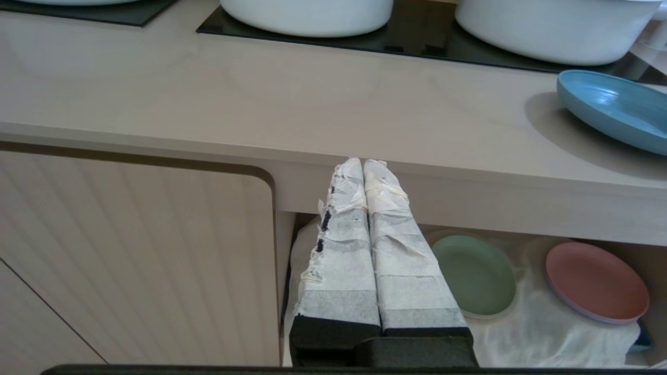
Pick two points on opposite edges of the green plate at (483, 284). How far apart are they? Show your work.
True span ≈ 18.9 cm
Edges: (461, 235), (497, 313)
Span in pixels = √((497 - 461)² + (313 - 235)²) = 86 px
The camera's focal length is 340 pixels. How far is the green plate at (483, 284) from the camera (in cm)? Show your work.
Depth = focal length · true span / span in pixels = 340 · 18.9 / 86 = 74.7 cm
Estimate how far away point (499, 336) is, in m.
0.699
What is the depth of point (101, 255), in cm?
48.5
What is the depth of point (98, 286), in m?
0.547
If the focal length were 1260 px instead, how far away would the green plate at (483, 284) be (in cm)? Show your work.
Depth = focal length · true span / span in pixels = 1260 · 18.9 / 86 = 276.9 cm
